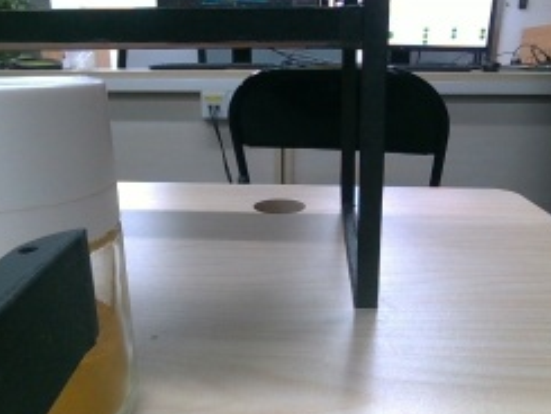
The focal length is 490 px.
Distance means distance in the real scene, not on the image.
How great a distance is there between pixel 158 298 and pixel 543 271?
0.282 metres

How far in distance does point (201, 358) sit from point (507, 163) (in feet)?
5.064

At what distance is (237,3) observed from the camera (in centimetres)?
182.5

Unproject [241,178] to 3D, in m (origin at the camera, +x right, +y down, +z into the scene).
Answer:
(-0.081, -0.068, 1.190)

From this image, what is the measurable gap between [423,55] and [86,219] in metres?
1.888

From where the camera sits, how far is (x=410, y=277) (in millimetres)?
353

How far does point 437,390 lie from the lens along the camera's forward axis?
0.233 meters

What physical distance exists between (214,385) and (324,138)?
829 mm

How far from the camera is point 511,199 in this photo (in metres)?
0.554

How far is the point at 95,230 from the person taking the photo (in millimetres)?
178

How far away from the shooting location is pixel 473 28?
1736 mm

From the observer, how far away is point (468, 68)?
1.647 metres

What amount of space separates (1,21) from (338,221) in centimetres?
31.6

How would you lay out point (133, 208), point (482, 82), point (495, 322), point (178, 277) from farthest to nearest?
point (482, 82)
point (133, 208)
point (178, 277)
point (495, 322)

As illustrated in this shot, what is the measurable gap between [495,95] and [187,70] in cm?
98.4

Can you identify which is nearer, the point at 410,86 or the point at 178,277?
the point at 178,277

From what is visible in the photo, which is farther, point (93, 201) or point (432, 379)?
point (432, 379)

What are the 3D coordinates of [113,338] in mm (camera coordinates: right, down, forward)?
(-64, 52, 194)

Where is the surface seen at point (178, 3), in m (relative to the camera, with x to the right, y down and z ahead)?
(-0.361, -0.761, 1.841)

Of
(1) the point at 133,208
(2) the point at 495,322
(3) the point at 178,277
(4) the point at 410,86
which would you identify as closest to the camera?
(2) the point at 495,322

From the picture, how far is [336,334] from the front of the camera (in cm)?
28.1

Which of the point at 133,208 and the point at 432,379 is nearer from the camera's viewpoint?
the point at 432,379

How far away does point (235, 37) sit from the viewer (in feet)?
0.894
